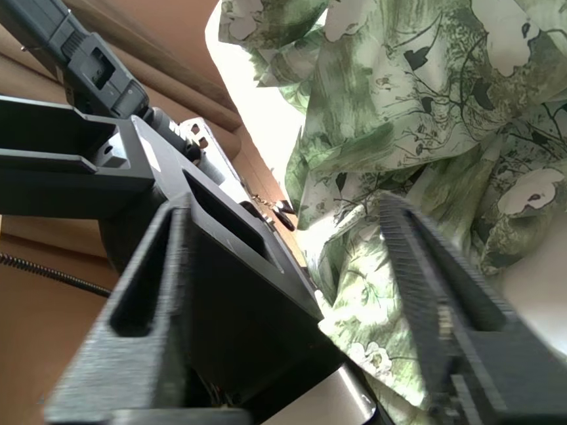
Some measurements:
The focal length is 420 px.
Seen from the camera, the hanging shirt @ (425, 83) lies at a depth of 30 centimeters.
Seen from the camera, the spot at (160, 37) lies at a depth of 150 centimeters.
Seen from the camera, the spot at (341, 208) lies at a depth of 43 centimeters.
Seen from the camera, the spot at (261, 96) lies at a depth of 62 centimeters.
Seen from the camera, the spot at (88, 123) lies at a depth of 32 centimeters.
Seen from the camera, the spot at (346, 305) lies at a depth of 38 centimeters.
